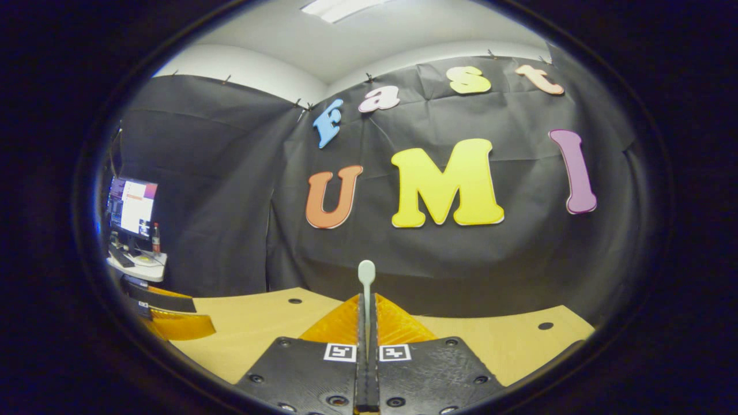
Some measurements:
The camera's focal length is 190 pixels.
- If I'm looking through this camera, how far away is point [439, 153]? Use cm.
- Around 60 cm.
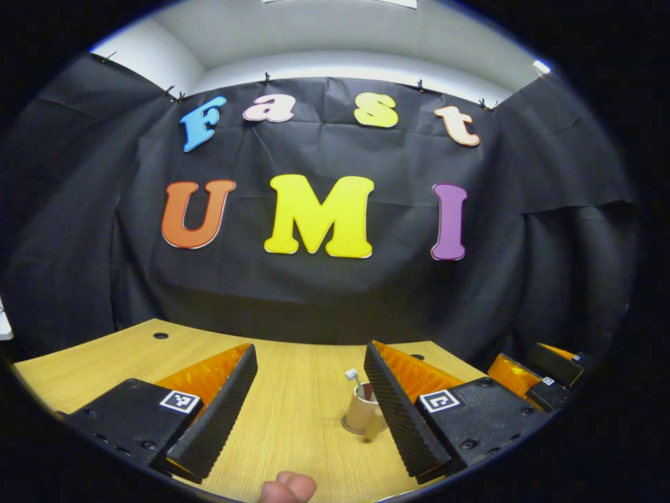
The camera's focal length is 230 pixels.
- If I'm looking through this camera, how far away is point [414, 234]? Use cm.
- Around 54 cm.
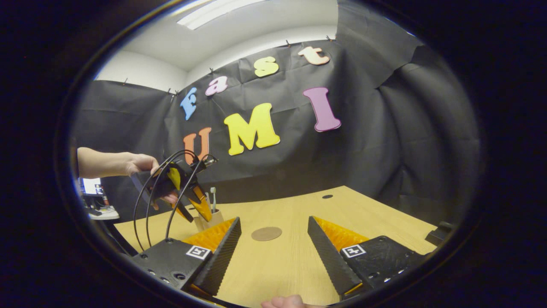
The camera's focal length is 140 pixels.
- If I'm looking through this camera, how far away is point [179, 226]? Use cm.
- Around 43 cm.
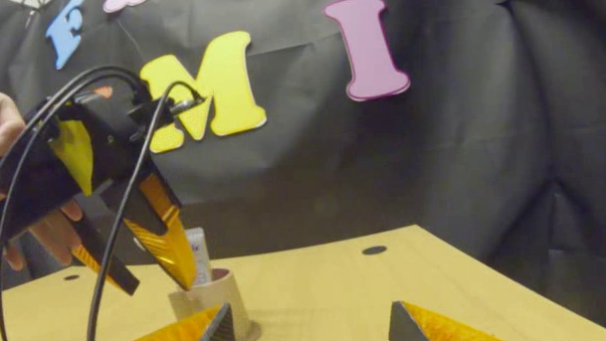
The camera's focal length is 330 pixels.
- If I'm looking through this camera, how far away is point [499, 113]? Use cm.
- Around 64 cm.
